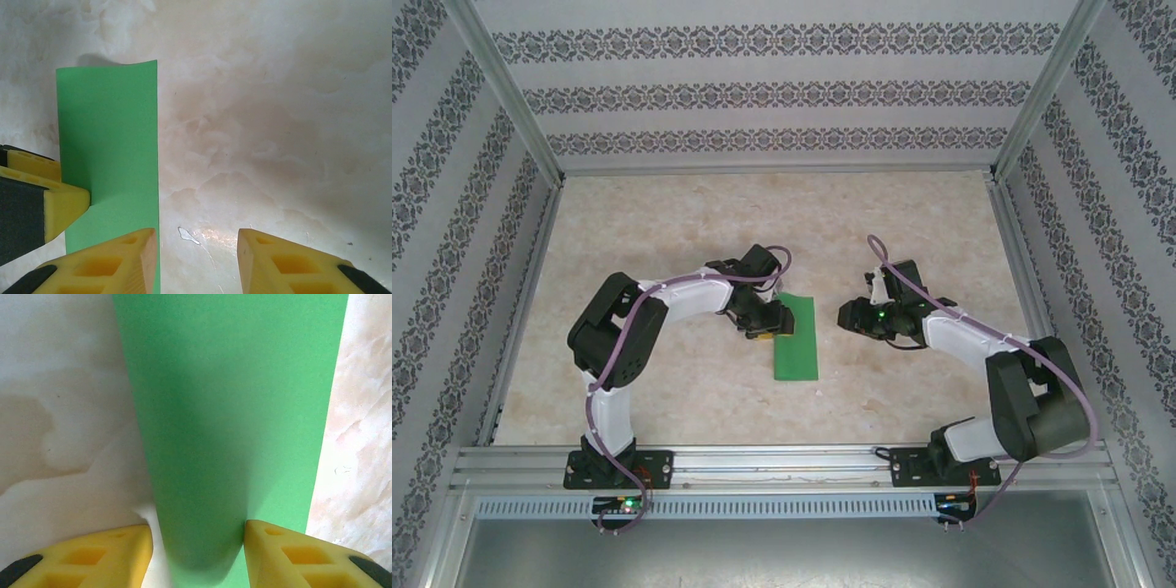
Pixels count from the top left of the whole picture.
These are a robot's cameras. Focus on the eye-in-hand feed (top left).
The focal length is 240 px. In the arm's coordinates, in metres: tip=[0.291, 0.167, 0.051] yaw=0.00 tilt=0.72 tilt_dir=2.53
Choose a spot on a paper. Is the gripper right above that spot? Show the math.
Paper: at (110, 140)
Spot straight below the gripper: (243, 212)
Offset right in the picture ≈ -0.102 m
Offset up in the picture ≈ 0.037 m
Picture right, in the arm's axes = (cos(yaw), sin(yaw)) = (cos(0.00), sin(0.00)) = (1.000, 0.000)
Picture up, in the arm's axes = (-sin(yaw), cos(yaw)) = (0.000, 1.000)
Move = offset right · picture right + offset up · picture up = -0.102 · (1.000, 0.000) + 0.037 · (0.000, 1.000) = (-0.102, 0.037) m
Target = tip + move = (0.291, 0.167) + (-0.102, 0.037) = (0.189, 0.204) m
Length of the move = √((-0.102)² + 0.037²) = 0.109 m
Lined up (within 0.02 m)? 0.109 ≥ 0.02, so no
